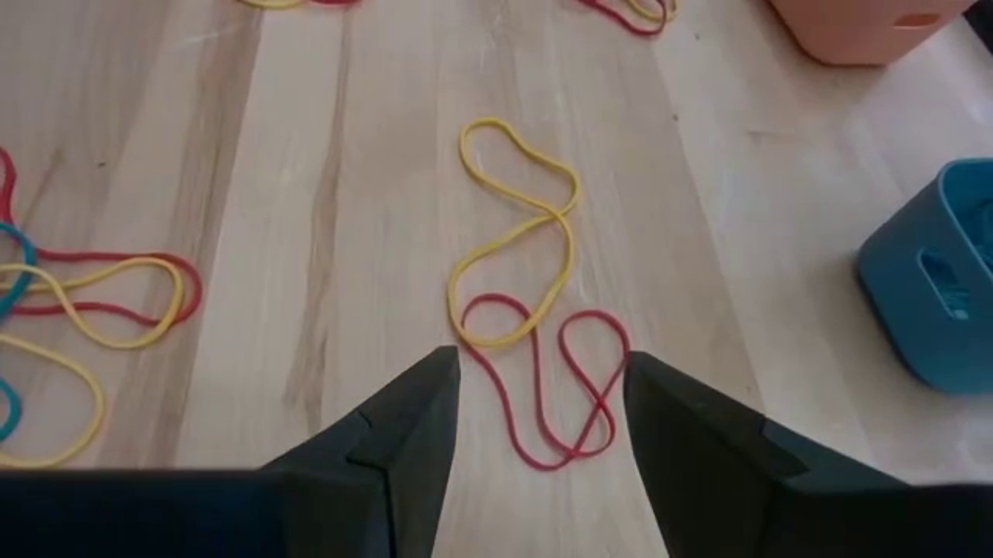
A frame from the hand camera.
**Compute the distance between the fingertips and the blue basket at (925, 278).
[1] 21.2 cm [2] 39.1 cm**
[1] 21.2 cm

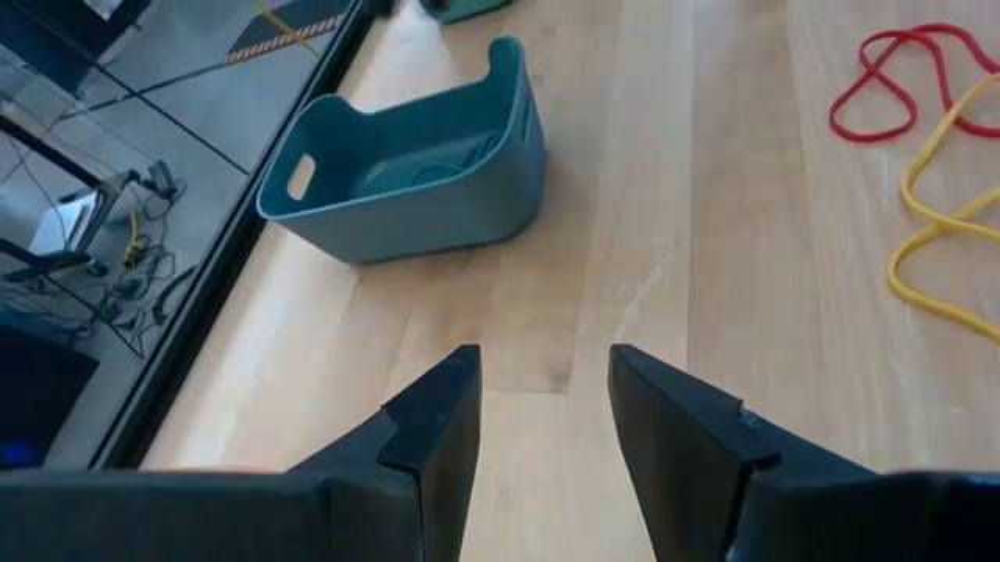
**Compute the distance between the fingertips and the blue basket at (428, 166).
[1] 45.5 cm [2] 13.0 cm [3] 24.3 cm**
[3] 24.3 cm

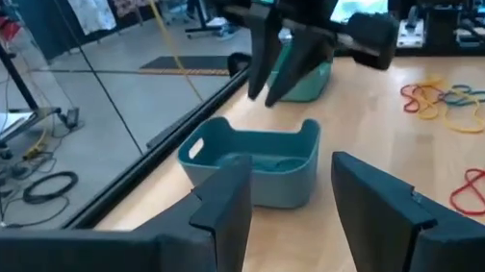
**Compute the distance between the fingertips and the teal basket at (281, 151).
[1] 57.8 cm [2] 14.4 cm [3] 28.9 cm**
[3] 28.9 cm

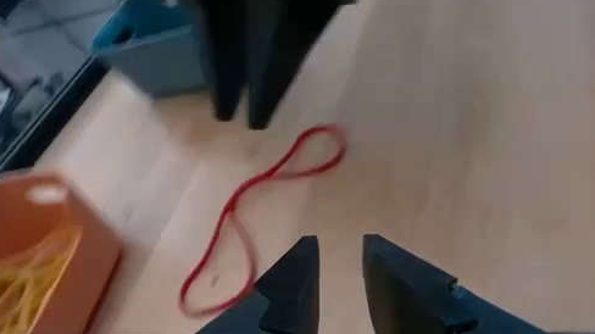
**Compute the distance between the fingertips and the orange basket at (11, 211).
[1] 39.7 cm [2] 16.6 cm [3] 61.4 cm [4] 25.6 cm**
[4] 25.6 cm

